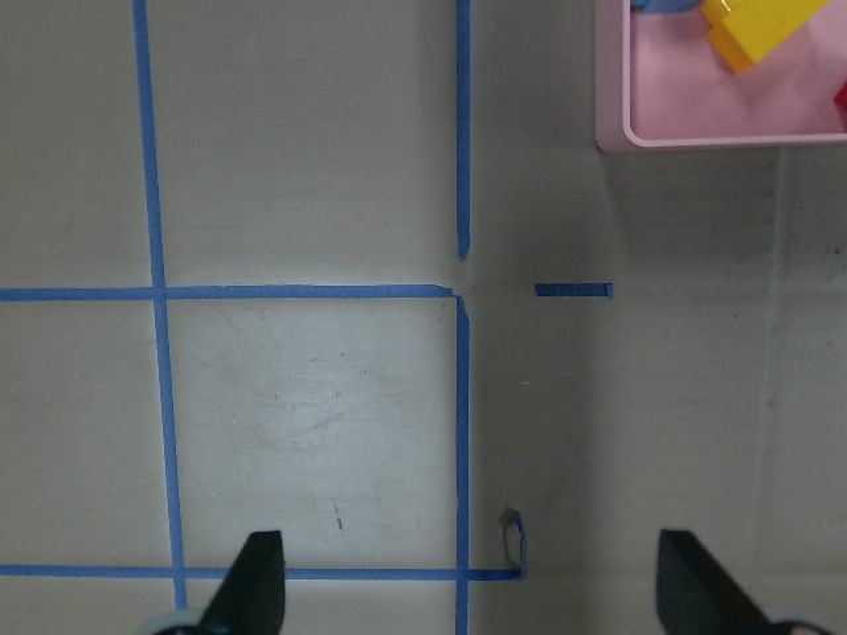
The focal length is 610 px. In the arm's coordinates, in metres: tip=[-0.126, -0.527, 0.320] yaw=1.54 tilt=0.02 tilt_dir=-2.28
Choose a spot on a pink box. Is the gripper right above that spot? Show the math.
Pink box: pixel (668, 93)
Going straight down, the gripper lands at: (453, 350)
Offset right in the image: about 0.163 m
Offset up in the image: about 0.191 m
Image right, in the arm's axes = (cos(yaw), sin(yaw)) = (cos(1.54), sin(1.54)) = (0.031, 1.000)
Image up, in the arm's axes = (-sin(yaw), cos(yaw)) = (-1.000, 0.031)
Move = offset right * image right + offset up * image up = 0.163 * (0.031, 1.000) + 0.191 * (-1.000, 0.031) = (-0.186, 0.169) m
New position = tip + move = (-0.126, -0.527) + (-0.186, 0.169) = (-0.312, -0.358) m
Length of the move = sqrt((-0.186)^2 + 0.169^2) = 0.251 m
Lined up (within 0.02 m)? 0.251 >= 0.02, so no
